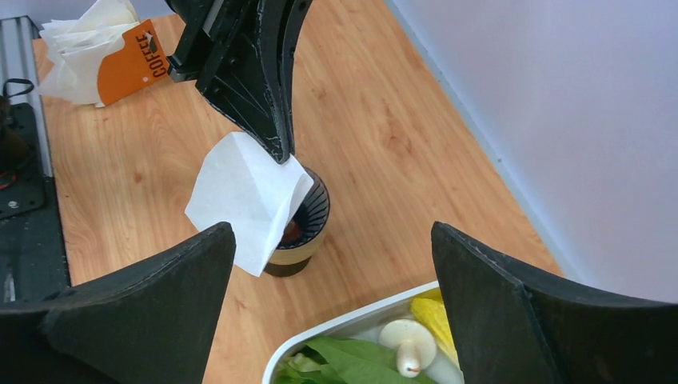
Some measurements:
In this photo, of the filter at x=244, y=192 and the surface at x=38, y=59, the one closer to the camera is the filter at x=244, y=192.
In this photo, of the surface at x=407, y=110 and the surface at x=577, y=57, the one closer to the camera is the surface at x=577, y=57.
Measured from the camera, the surface at x=317, y=190 is 37.2cm away.
The z-distance from the camera to the surface at x=20, y=293 is 45.8cm.
From the camera's viewpoint, the farther of the surface at x=350, y=89 and the surface at x=243, y=294 is the surface at x=350, y=89.
A straight line from the filter at x=244, y=192 to the surface at x=577, y=57 would be 48.8cm long.
